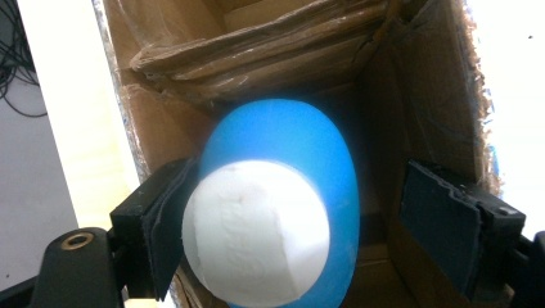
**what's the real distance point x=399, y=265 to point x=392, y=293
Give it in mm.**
roughly 25 millimeters

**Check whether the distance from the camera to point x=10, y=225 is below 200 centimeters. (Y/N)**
Y

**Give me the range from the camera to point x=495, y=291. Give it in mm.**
63 millimeters.

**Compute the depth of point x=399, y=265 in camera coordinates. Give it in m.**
About 0.207 meters.

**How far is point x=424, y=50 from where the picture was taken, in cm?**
Around 9.2 centimeters.

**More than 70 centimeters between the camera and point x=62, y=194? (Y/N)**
Y

